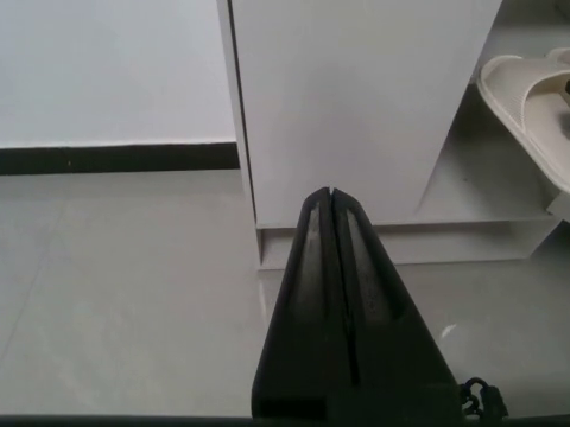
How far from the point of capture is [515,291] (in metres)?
0.576

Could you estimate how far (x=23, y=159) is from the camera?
65.8 centimetres

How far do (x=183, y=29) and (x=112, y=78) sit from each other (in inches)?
5.32

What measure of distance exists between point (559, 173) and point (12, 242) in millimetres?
727

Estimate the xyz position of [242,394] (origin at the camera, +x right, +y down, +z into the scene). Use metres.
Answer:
(-0.055, 0.234, 0.496)

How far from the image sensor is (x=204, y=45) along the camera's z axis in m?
0.536

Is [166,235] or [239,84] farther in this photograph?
[166,235]

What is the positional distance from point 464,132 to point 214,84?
0.381 m

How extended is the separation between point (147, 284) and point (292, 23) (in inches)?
17.00

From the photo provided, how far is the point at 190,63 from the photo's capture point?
1.820 ft

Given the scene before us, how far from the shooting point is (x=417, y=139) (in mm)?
396

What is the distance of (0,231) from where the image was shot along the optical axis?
24.73 inches

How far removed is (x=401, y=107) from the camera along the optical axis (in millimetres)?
364

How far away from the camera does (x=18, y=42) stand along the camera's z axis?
1.720ft

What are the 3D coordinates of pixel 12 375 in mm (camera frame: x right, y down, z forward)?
(-357, 213, 510)

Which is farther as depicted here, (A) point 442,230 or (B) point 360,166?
(A) point 442,230
